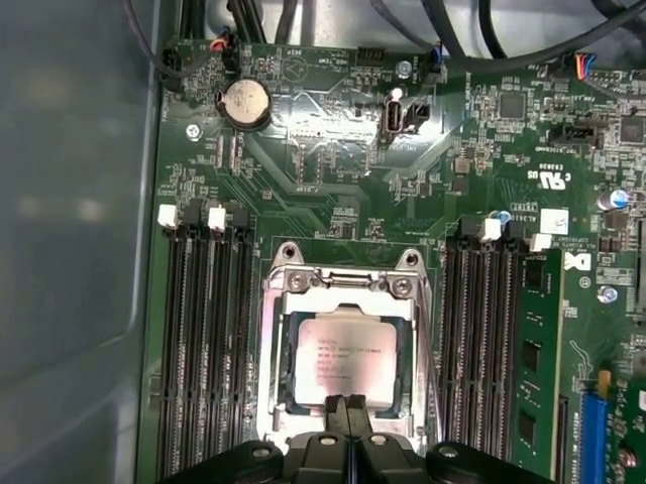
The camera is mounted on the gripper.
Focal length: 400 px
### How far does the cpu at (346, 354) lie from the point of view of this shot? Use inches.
6.9 in.

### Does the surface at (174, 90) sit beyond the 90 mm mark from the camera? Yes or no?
Yes.

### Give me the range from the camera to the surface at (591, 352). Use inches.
7.3 in.

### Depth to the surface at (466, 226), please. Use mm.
166 mm.

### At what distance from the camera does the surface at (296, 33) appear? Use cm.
20.0 cm.

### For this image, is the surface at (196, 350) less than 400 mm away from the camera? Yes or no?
Yes.

